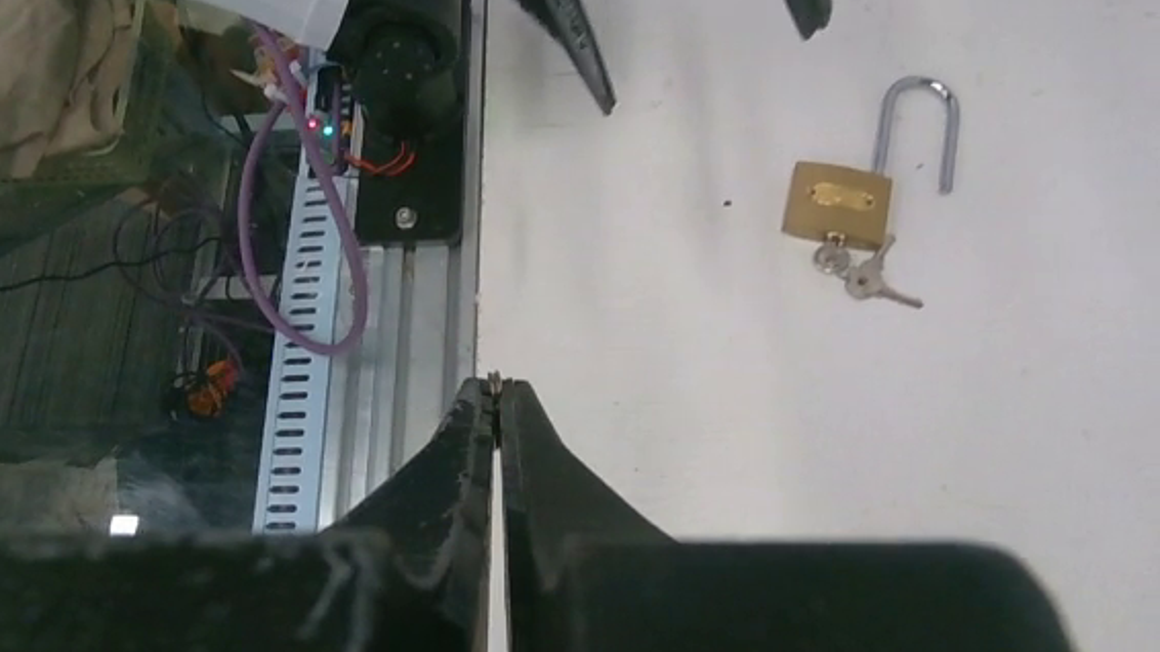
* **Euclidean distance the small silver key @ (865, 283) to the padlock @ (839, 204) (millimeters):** 49
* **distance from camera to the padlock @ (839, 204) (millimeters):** 466
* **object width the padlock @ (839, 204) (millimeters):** 56
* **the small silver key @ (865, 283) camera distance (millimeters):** 461
